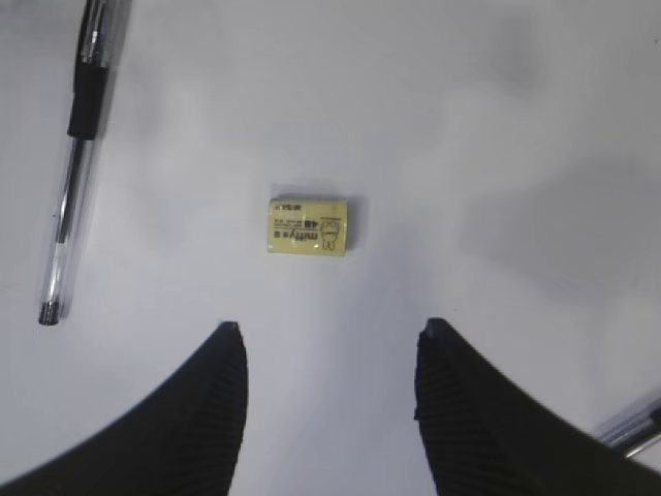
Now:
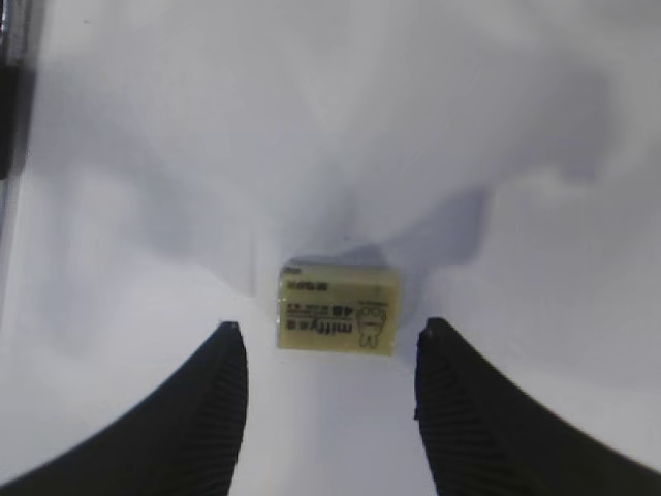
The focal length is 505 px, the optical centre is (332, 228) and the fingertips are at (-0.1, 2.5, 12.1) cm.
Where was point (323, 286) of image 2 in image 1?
[298, 207]
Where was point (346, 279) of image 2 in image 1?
[313, 202]
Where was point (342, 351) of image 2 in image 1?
[311, 254]
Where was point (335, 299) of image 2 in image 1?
[306, 216]
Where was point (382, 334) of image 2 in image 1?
[337, 240]
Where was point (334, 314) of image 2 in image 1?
[305, 226]
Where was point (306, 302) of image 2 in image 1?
[286, 218]
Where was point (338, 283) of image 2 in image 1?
[308, 206]
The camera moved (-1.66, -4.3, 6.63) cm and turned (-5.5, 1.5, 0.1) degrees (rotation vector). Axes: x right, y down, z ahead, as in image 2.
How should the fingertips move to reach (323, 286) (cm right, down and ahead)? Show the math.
Match in image 1: (298, 207)
Lens distortion: small
Corrected for the turn = (298, 207) rotated by (5.5, -1.5, -0.1) degrees = (284, 158)
Disparity in y = 158 - 286 = -128 px
Pixels from centre = 158 - 228 = -70 px
Depth = (focal length * move down - pixels from centre * move ahead) / disparity = (505 * (-4.3) - (-70) * 6.63) / (-128) = (-2171.5 - (-464.1)) / (-128) = -1707.4 / (-128) = 13.3 cm
Right of the camera = (x - centre x) * depth / focal length = (323 - 332) * 13.3 / 505 = -0.2 cm
Down from the camera = (y - centre y) * depth / focal length = (286 - 228) * 13.3 / 505 = 1.5 cm
From the fingertips = (right, down, depth) - fingertips = (-0.2, 1.5, 13.3) - (-0.1, 2.5, 12.1) = (-0.1, -1.0, 1.2) cm
Between the fingers? no
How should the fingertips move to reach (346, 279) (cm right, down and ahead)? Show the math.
Match in image 1: (313, 202)
Lens distortion: small
Corrected for the turn = (313, 202) rotated by (5.5, -1.5, -0.1) degrees = (299, 153)
Disparity in y = 153 - 279 = -126 px
Pixels from centre = 153 - 228 = -75 px
Depth = (focal length * move down - pixels from centre * move ahead) / disparity = (505 * (-4.3) - (-75) * 6.63) / (-126) = (-2171.5 - (-497.25)) / (-126) = -1674.25 / (-126) = 13.3 cm
Right of the camera = (x - centre x) * depth / focal length = (346 - 332) * 13.3 / 505 = 0.4 cm
Down from the camera = (y - centre y) * depth / focal length = (279 - 228) * 13.3 / 505 = 1.3 cm
From the fingertips = (right, down, depth) - fingertips = (0.4, 1.3, 13.3) - (-0.1, 2.5, 12.1) = (0.5, -1.2, 1.2) cm
Between the fingers? no
